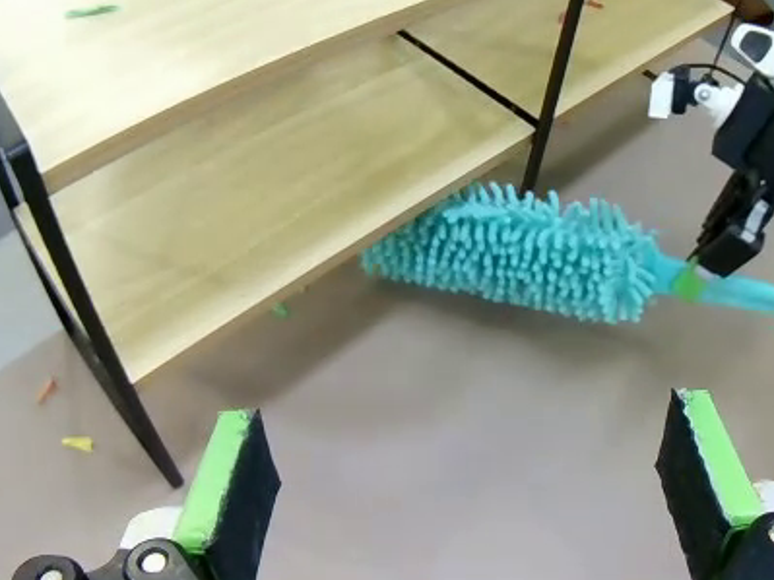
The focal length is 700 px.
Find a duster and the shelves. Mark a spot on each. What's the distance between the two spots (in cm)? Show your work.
Duster: at (524, 253), depth ≈ 58.3 cm
Shelves: at (231, 0), depth ≈ 37.7 cm
Offset in the image plane ≈ 23.7 cm
Depth offset = 58.3 - 37.7 = 20.6 cm
Total distance = √(offset in the image plane² + depth offset²) = √(23.7² + 20.6²) = 31.4 cm
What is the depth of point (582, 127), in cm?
87.9
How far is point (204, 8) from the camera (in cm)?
37.0
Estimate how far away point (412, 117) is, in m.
0.601
